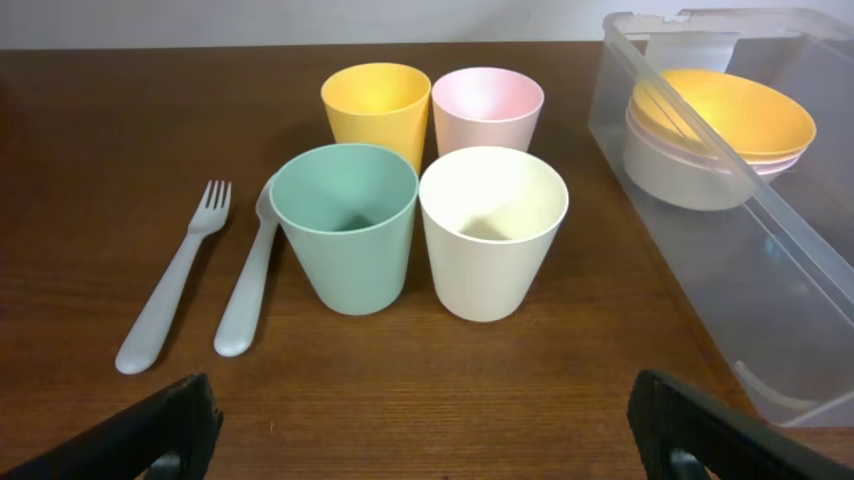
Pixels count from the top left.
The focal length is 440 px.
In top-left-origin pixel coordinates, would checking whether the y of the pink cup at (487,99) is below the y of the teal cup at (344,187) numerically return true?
yes
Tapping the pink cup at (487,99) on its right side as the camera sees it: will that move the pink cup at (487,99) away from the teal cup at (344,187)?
no
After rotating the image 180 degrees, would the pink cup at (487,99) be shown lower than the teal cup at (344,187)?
yes
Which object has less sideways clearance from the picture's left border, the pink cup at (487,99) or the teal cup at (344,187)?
the teal cup
